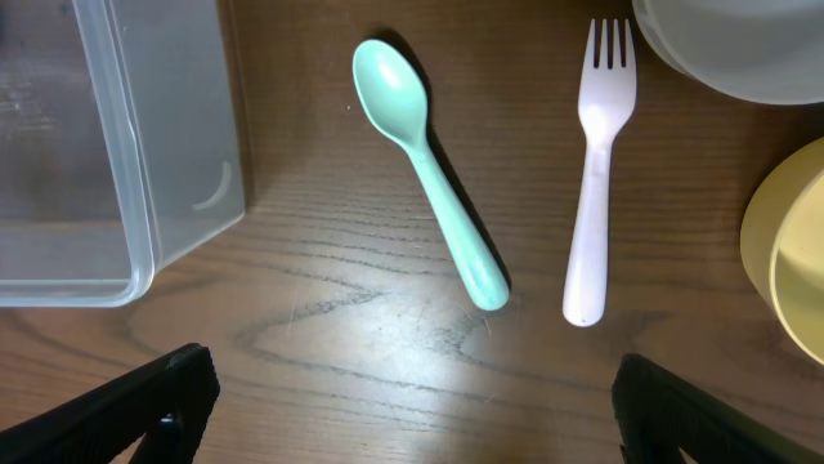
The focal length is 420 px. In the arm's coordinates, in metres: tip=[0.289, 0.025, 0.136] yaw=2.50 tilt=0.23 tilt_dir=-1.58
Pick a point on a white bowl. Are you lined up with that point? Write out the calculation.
White bowl: at (744, 44)
Where the gripper would land: (444, 232)
Gap right in the image ≈ 0.136 m
Gap up in the image ≈ 0.095 m
Image right, in the arm's axes = (cos(yaw), sin(yaw)) = (cos(2.50), sin(2.50)) = (-0.801, 0.598)
Image up, in the arm's axes = (-sin(yaw), cos(yaw)) = (-0.598, -0.801)
Move = gap right × image right + gap up × image up = 0.136 × (-0.801, 0.598) + 0.095 × (-0.598, -0.801) = (-0.166, 0.005) m
Goal = tip + move = (0.289, 0.025) + (-0.166, 0.005) = (0.123, 0.030) m
Length of the move = √((-0.166)² + 0.005²) = 0.166 m
Lined up (within 0.02 m)? 0.166 ≥ 0.02, so no
